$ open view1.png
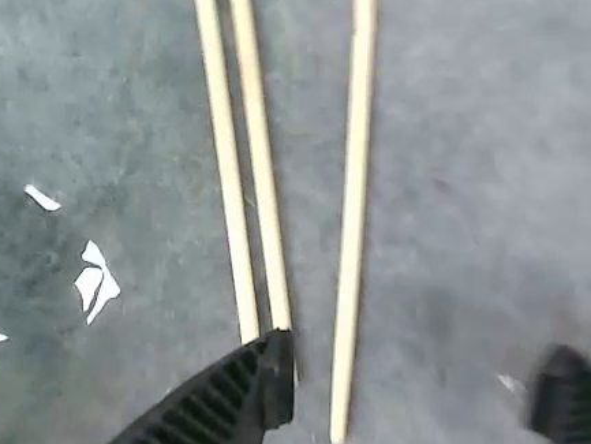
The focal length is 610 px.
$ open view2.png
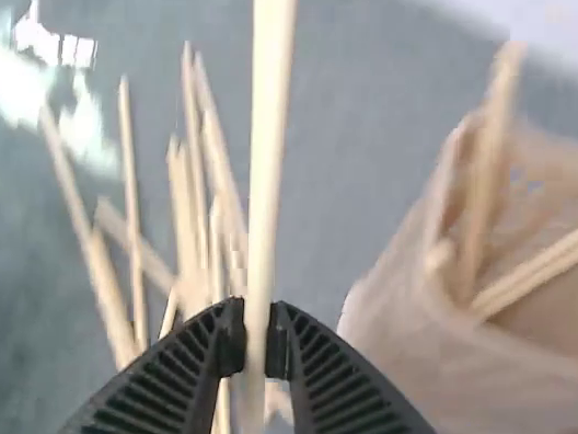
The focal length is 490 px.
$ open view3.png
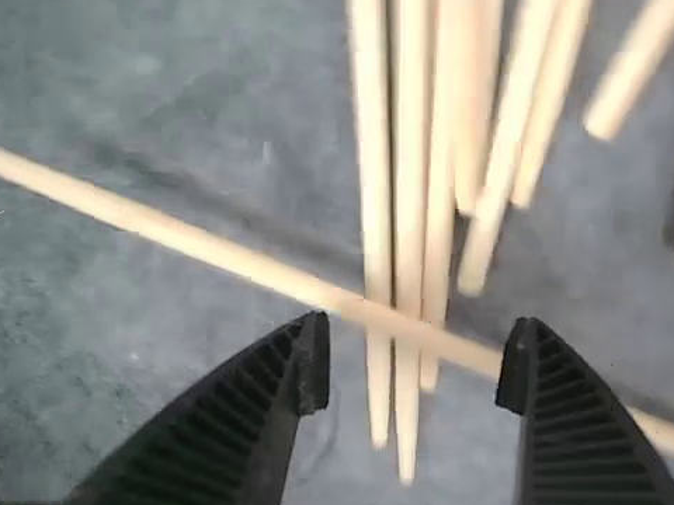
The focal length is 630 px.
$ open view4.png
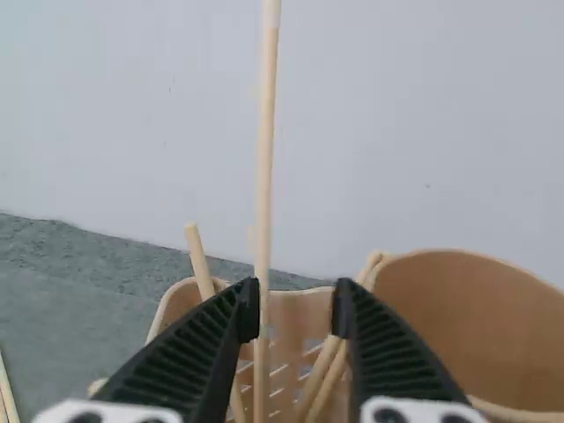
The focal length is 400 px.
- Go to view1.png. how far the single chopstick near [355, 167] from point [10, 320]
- 120 mm
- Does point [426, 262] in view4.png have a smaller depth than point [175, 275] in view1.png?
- yes
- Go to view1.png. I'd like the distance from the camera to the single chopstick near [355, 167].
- 201 mm
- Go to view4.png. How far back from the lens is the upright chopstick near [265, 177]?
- 409 mm
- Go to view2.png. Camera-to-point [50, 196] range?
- 313 mm
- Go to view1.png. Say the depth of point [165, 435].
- 97 mm
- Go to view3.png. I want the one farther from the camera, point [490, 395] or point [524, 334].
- point [490, 395]
